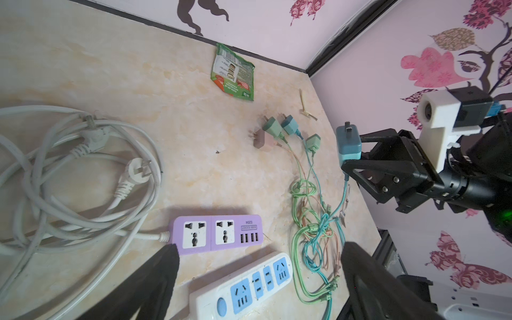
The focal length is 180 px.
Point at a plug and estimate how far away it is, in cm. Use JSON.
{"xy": [136, 175], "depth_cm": 24.6}
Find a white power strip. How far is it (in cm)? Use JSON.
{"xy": [230, 297], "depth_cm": 26.5}
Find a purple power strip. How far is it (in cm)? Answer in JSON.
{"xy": [201, 234], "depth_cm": 27.0}
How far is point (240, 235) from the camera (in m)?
0.307
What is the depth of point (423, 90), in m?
0.604
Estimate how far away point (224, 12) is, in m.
0.481
